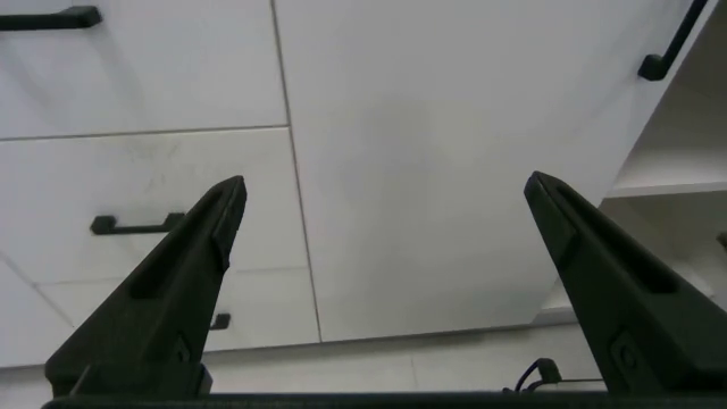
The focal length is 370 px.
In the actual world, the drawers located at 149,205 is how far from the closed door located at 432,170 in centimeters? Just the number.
32.6
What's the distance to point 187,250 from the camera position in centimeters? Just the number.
9.3
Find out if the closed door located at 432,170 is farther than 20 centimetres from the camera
Yes
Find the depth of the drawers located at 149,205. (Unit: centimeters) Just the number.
42.6
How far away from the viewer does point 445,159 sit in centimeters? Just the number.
41.6
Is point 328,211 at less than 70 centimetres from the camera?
Yes
